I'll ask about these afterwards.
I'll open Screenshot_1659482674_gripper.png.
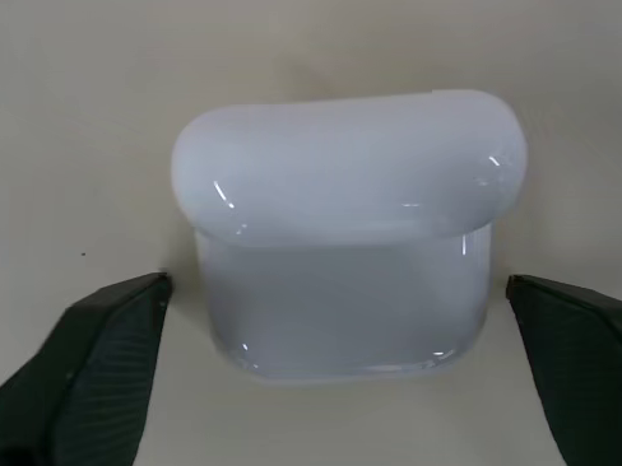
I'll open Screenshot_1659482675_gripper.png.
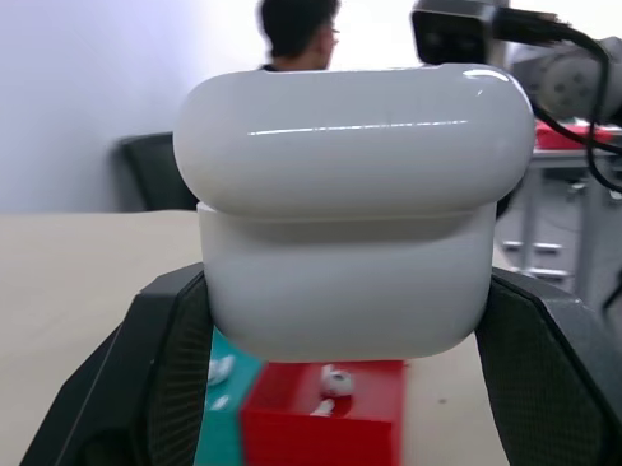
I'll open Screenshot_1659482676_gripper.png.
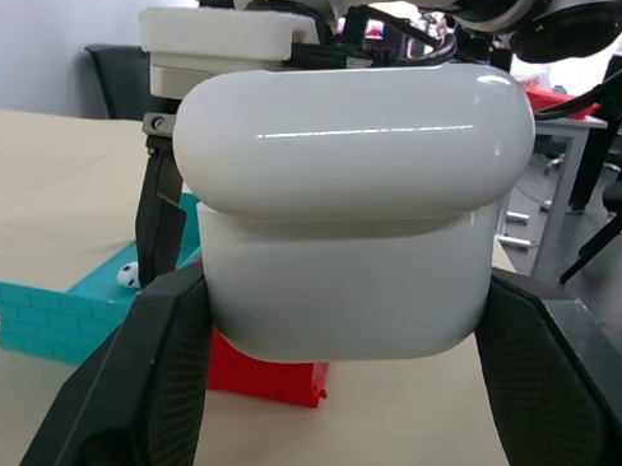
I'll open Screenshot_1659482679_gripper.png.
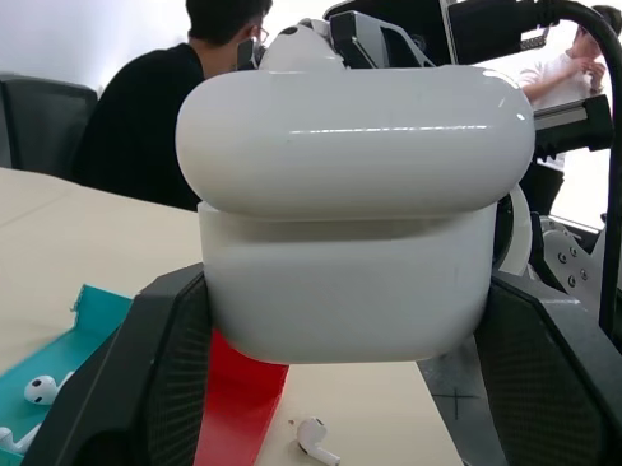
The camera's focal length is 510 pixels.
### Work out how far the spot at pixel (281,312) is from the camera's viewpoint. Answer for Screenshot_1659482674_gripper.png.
It's about 0.085 metres away.

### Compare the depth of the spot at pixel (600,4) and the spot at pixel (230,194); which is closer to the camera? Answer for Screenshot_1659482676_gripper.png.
The spot at pixel (230,194), by the look of it.

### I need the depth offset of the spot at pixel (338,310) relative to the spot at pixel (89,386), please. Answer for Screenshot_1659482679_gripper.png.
Around 0.020 metres, I think.

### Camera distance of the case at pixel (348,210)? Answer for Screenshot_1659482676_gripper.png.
Somewhere near 0.074 metres.

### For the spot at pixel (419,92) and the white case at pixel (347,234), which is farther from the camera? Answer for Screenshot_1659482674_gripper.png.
It's the spot at pixel (419,92).

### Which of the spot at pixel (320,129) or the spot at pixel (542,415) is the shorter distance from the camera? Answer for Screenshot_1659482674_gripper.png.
The spot at pixel (320,129).

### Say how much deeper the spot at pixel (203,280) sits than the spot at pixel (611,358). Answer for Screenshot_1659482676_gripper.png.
The spot at pixel (203,280) is farther by 0.025 metres.

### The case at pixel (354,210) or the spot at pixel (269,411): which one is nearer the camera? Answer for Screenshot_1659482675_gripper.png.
The case at pixel (354,210) is nearer the lens.

